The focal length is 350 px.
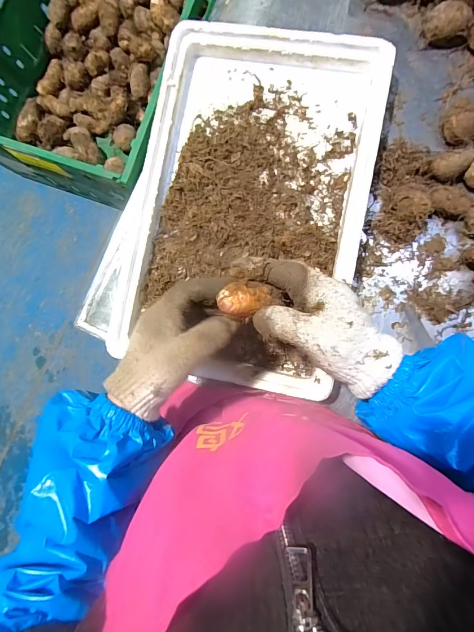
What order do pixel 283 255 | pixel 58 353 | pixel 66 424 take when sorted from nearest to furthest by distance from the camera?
pixel 66 424 → pixel 283 255 → pixel 58 353

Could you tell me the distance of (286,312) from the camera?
1.047 feet

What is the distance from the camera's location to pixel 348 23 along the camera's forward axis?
488 millimetres

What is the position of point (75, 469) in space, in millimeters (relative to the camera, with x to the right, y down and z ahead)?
(-129, 123, 276)

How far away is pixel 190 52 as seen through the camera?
48.2 centimetres

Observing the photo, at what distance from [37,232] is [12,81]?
769 mm

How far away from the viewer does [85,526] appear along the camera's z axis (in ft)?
0.863

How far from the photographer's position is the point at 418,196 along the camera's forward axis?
431mm

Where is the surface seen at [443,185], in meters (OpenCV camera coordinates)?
(0.262, -0.166, 0.441)

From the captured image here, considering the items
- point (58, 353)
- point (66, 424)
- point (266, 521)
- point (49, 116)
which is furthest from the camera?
point (58, 353)

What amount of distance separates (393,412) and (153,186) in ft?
1.293

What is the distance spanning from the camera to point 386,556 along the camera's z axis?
0.182 metres

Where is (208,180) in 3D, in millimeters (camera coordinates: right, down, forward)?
(-39, -186, 474)

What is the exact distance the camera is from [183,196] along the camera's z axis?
48.2 centimetres

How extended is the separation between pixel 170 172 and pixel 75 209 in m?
1.006

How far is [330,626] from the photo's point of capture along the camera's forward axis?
14.8 cm

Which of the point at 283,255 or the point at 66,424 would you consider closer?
the point at 66,424

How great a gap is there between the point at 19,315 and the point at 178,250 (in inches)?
44.34

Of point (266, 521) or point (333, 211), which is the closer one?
point (266, 521)

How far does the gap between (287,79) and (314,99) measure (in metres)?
0.046

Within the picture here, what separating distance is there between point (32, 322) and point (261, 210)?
1179 mm

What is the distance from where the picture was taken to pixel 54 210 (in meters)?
1.332

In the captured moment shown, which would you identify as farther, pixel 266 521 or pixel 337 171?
pixel 337 171
